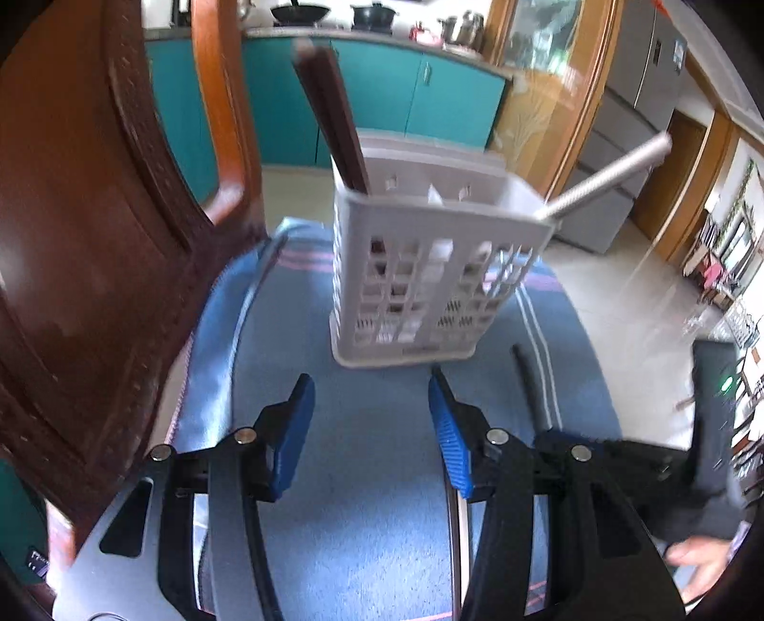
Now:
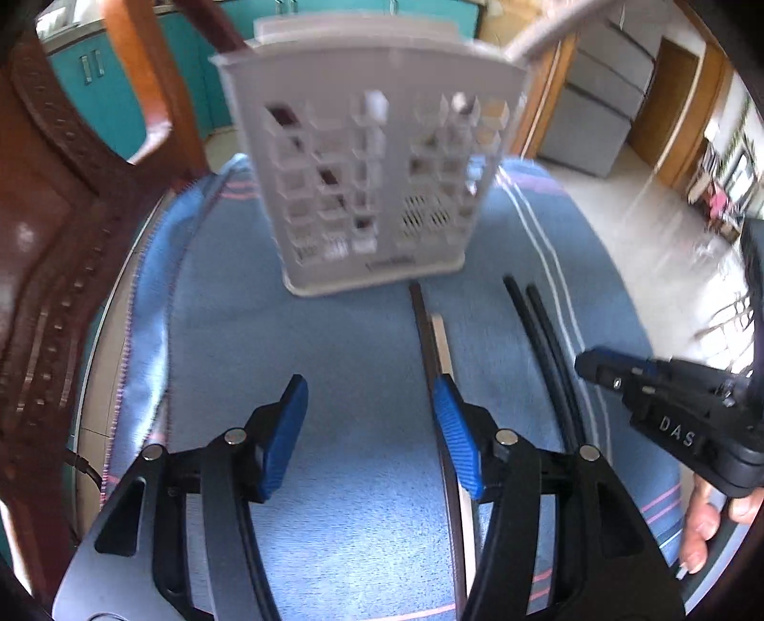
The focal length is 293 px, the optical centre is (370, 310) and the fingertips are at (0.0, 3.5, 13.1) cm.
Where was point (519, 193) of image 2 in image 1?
[523, 292]
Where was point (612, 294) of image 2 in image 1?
[590, 383]
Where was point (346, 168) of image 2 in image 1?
[412, 287]
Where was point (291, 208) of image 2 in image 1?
[363, 307]
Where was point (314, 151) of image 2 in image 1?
[395, 273]
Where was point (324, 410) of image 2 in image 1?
[361, 460]
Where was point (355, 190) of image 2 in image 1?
[413, 301]
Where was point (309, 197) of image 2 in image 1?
[379, 302]
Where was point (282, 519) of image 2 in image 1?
[324, 540]
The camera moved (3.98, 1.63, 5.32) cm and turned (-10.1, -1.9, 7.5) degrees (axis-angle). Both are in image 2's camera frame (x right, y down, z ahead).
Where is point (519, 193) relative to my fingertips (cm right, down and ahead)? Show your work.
In image 1: (523, 292)
Lens distortion: too large to triangulate
Depth by eye ≈ 25.5 cm
Right of the camera ≈ 15.2 cm
Down from the camera ≈ -11.9 cm
From the fingertips = (right, down, depth) - fingertips = (15.2, -11.9, 25.5) - (0.0, 3.5, 13.1) = (15.2, -15.4, 12.4) cm
Is that point where the fingertips would close? no
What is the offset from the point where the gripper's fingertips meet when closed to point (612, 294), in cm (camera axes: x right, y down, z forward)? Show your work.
In image 1: (590, 383)
Lens distortion: too large to triangulate
Depth by eye ≈ 19.9 cm
Right of the camera ≈ 22.0 cm
Down from the camera ≈ -1.4 cm
From the fingertips = (right, down, depth) - fingertips = (22.0, -1.4, 19.9) - (0.0, 3.5, 13.1) = (22.0, -4.9, 6.8) cm
Is that point where the fingertips would close? no
